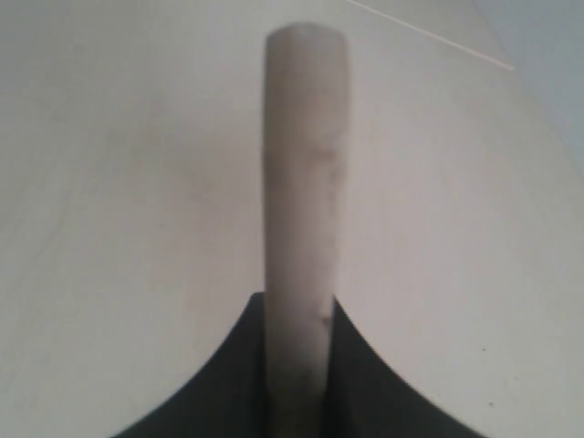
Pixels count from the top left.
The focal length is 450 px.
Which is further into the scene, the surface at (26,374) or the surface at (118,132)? the surface at (118,132)
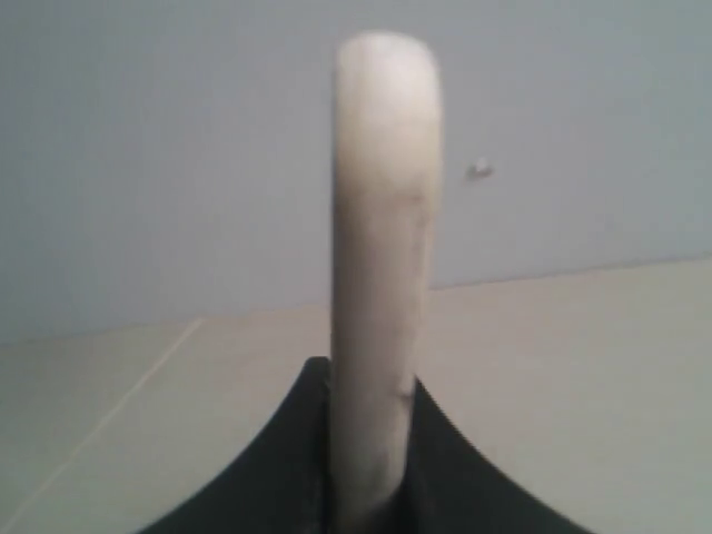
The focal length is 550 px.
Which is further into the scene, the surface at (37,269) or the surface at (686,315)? the surface at (37,269)
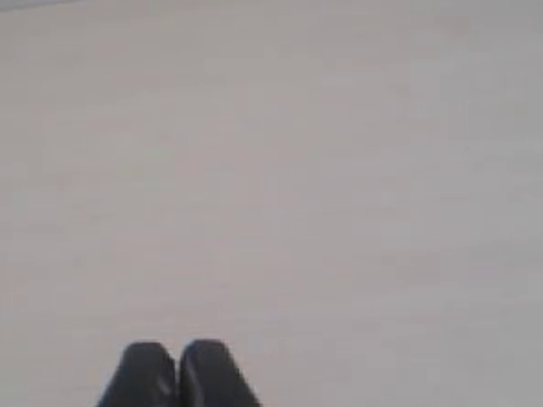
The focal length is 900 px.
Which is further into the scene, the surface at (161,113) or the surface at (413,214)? the surface at (161,113)
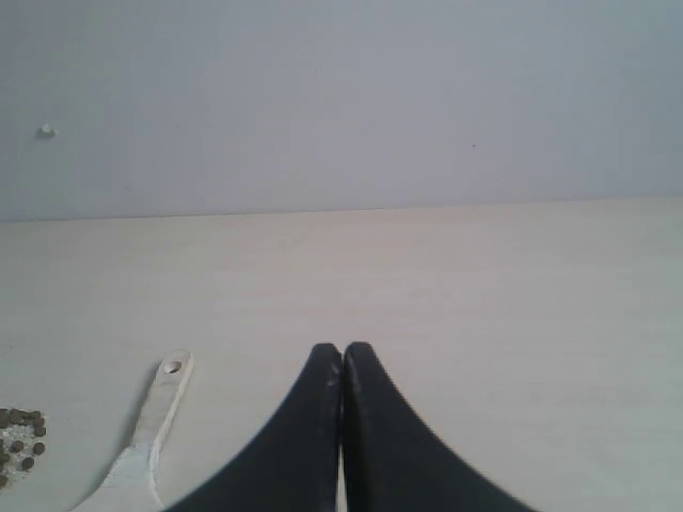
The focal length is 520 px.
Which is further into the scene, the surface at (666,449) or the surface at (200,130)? the surface at (200,130)
